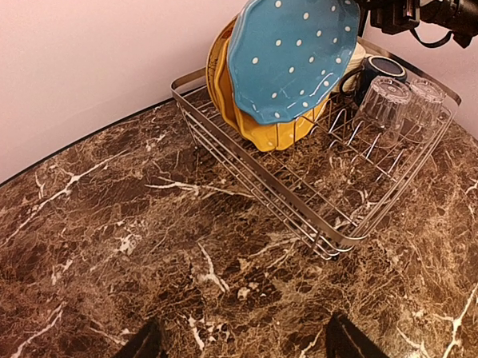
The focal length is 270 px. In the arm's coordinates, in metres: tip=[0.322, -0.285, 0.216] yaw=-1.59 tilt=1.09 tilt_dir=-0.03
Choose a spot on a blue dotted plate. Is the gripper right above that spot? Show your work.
Blue dotted plate: at (292, 43)
Spot straight below the gripper: (242, 354)
Offset right in the image: about 0.056 m
Offset up in the image: about 0.276 m
Image right, in the arm's axes = (cos(yaw), sin(yaw)) = (cos(-1.59), sin(-1.59)) = (-0.019, -1.000)
Image up, in the arm's axes = (-sin(yaw), cos(yaw)) = (1.000, -0.019)
Move = offset right * image right + offset up * image up = 0.056 * (-0.019, -1.000) + 0.276 * (1.000, -0.019) = (0.275, -0.061) m
New position = tip + move = (0.322, -0.285) + (0.275, -0.061) = (0.597, -0.346) m
Length of the move = sqrt(0.275^2 + (-0.061)^2) = 0.282 m
Lined up (within 0.02 m)? 0.282 >= 0.02, so no
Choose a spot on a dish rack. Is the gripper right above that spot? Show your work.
Dish rack: at (333, 184)
Spot straight below the gripper: (242, 354)
Offset right in the image: about 0.136 m
Offset up in the image: about 0.224 m
Image right, in the arm's axes = (cos(yaw), sin(yaw)) = (cos(-1.59), sin(-1.59)) = (-0.019, -1.000)
Image up, in the arm's axes = (-sin(yaw), cos(yaw)) = (1.000, -0.019)
Move = offset right * image right + offset up * image up = 0.136 * (-0.019, -1.000) + 0.224 * (1.000, -0.019) = (0.221, -0.140) m
New position = tip + move = (0.322, -0.285) + (0.221, -0.140) = (0.543, -0.425) m
Length of the move = sqrt(0.221^2 + (-0.140)^2) = 0.262 m
Lined up (within 0.02 m)? 0.262 >= 0.02, so no
